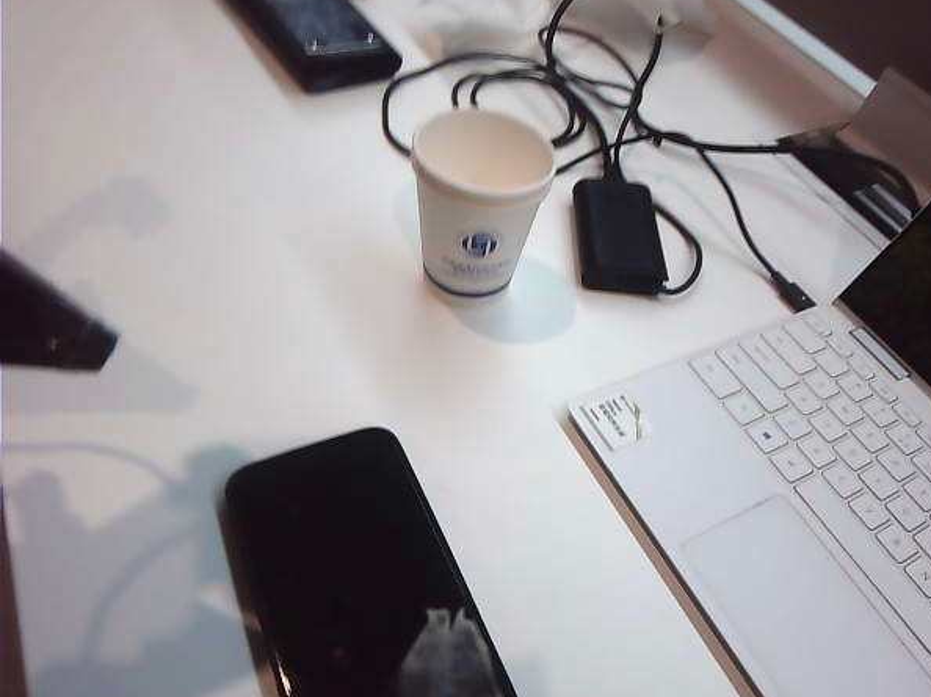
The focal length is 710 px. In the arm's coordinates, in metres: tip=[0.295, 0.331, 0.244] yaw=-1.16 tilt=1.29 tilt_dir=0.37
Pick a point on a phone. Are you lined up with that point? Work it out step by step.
Phone: at (362, 585)
Going straight down, the gripper lands: below the image
Gap right in the image ≈ -0.030 m
Gap up in the image ≈ 0.092 m
Image right, in the arm's axes = (cos(yaw), sin(yaw)) = (cos(-1.16), sin(-1.16)) = (0.399, -0.917)
Image up, in the arm's axes = (-sin(yaw), cos(yaw)) = (0.917, 0.399)
Move = gap right · image right + gap up · image up = -0.030 · (0.399, -0.917) + 0.092 · (0.917, 0.399) = (0.072, 0.064) m
Goal = tip + move = (0.295, 0.331) + (0.072, 0.064) = (0.367, 0.395) m
Length of the move = √(0.072² + 0.064²) = 0.096 m
Lined up (within 0.02 m)? 0.096 ≥ 0.02, so no
